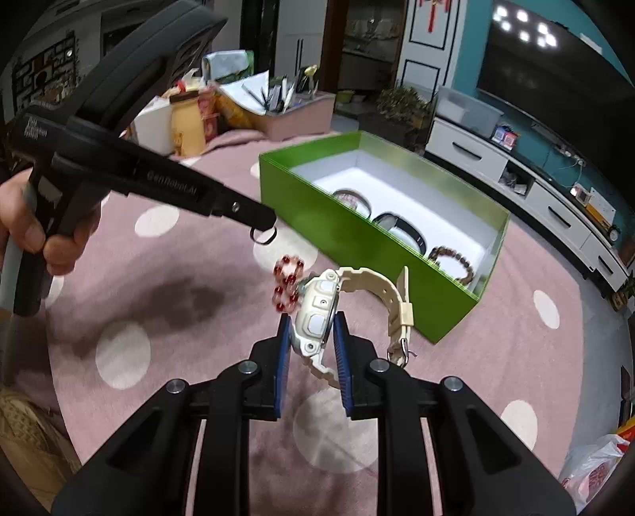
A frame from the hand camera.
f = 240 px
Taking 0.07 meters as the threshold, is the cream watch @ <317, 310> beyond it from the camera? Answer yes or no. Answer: Yes
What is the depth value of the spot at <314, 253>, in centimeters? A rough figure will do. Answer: 27 centimeters
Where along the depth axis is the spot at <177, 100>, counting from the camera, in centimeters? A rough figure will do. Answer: 34 centimeters
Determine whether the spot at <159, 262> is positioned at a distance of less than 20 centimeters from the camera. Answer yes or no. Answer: No
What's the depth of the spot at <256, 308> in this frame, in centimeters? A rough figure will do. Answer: 22 centimeters
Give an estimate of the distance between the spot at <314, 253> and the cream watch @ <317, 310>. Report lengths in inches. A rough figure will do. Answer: 6 inches
